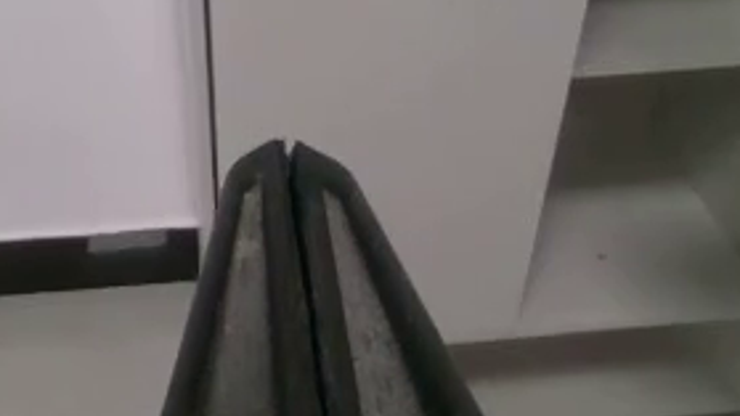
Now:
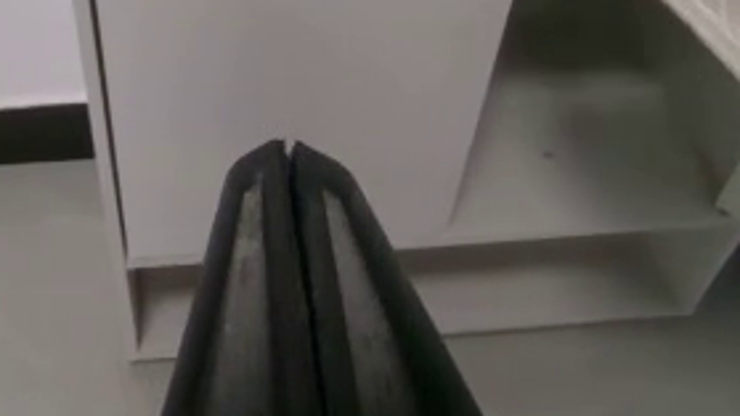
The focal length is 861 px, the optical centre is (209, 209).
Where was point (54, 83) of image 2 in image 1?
[144, 209]
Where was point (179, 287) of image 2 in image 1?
hidden
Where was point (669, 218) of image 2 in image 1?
[722, 310]
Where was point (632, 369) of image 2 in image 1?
out of view
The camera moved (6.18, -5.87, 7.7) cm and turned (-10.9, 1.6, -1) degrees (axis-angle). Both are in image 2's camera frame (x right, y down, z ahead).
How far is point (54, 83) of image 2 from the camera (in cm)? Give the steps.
Match in image 1: (144, 209)
Lens distortion: small
With the camera's turn undone = (144, 209) rotated by (10.9, -1.6, 1) degrees = (120, 42)
Parallax in x = 120 - 54 = 66 px
Pixels from centre = 120 - 209 = -89 px
Depth = (focal length * move right - pixels from centre * move ahead) / parallax = (861 * 6.18 - (-89) * 7.7) / 66 = (5320.98 - (-685.3)) / 66 = 6006.28 / 66 = 91.0 cm
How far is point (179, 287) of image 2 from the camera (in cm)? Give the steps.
Match in image 1: hidden, so can't triangulate
Depth by eye ~ 84.1 cm
